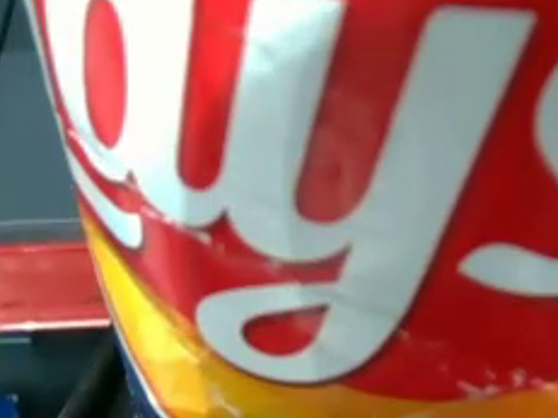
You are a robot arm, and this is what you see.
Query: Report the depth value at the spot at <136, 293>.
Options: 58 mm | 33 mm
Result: 58 mm
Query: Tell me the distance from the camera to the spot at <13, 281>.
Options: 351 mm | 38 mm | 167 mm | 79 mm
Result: 351 mm
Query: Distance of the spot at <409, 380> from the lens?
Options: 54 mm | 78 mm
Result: 54 mm
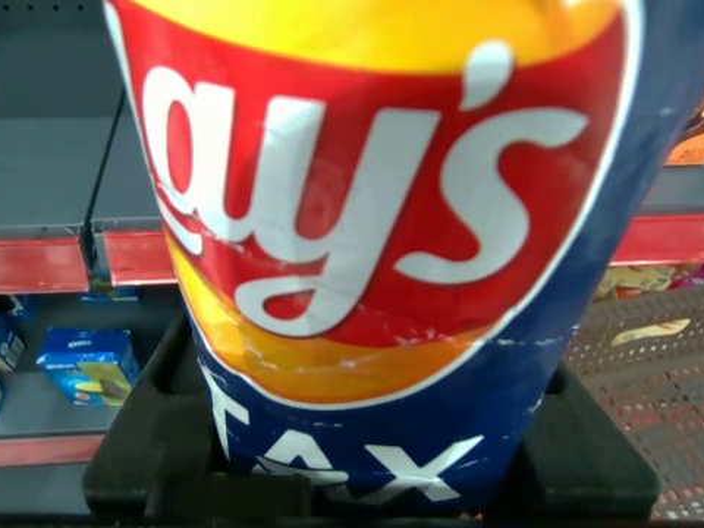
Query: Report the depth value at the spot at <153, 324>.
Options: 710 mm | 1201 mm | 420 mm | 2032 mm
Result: 710 mm
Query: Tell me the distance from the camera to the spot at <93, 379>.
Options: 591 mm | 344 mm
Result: 591 mm
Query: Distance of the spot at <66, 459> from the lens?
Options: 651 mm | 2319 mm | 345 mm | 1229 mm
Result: 651 mm
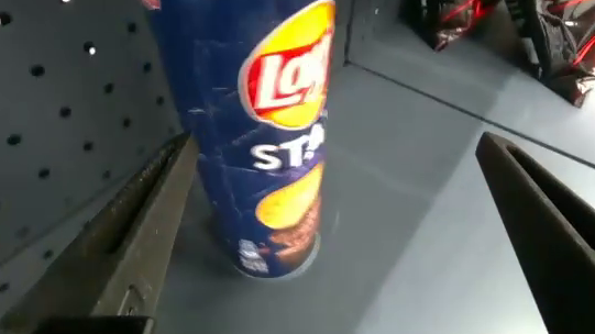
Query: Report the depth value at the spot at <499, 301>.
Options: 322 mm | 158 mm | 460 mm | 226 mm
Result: 226 mm
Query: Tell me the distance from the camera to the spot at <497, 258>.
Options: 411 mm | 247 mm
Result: 247 mm
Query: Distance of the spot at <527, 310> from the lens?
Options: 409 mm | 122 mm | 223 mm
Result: 223 mm
